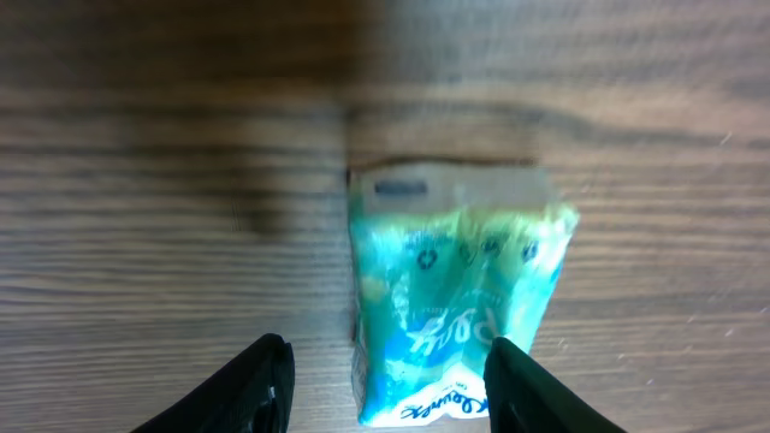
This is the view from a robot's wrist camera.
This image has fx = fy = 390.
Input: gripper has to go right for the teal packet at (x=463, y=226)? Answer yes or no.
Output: Yes.
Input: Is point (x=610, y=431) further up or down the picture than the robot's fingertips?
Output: Down.
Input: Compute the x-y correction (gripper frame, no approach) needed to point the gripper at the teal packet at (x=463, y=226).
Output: 1.8 cm right / 3.3 cm up.
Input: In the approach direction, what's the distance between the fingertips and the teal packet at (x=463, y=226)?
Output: 0.5 cm.
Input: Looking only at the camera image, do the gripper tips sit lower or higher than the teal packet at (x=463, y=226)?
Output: Lower.
